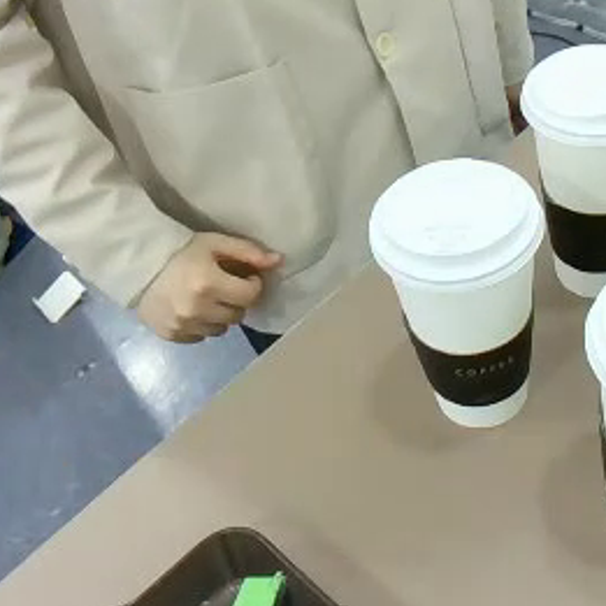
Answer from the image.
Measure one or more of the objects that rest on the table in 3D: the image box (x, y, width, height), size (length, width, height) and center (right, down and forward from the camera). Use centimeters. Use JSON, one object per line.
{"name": "white paper coffee cup", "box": [369, 160, 174, 267], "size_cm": [8.3, 6.8, 16.8], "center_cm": [9.5, 0.9, 47.7]}

